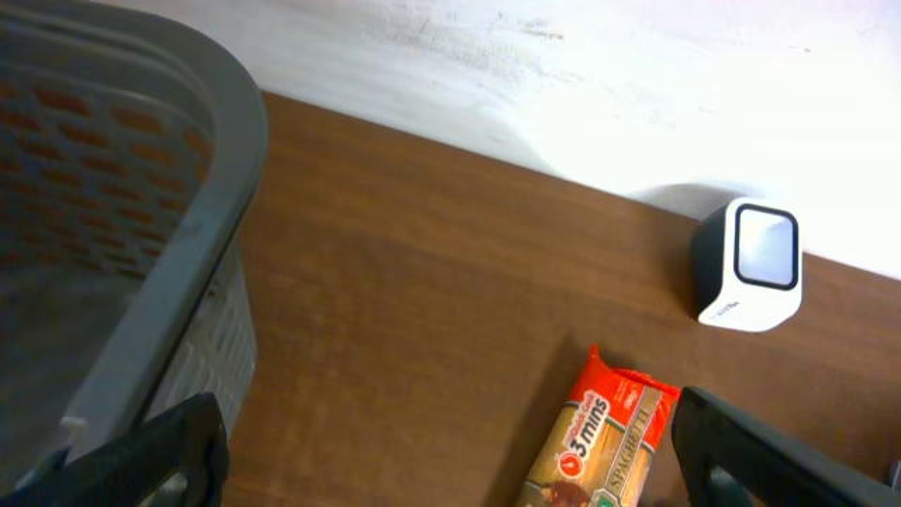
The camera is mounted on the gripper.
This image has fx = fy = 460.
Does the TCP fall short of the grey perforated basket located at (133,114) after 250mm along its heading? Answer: no
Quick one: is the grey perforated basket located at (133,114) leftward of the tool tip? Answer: yes
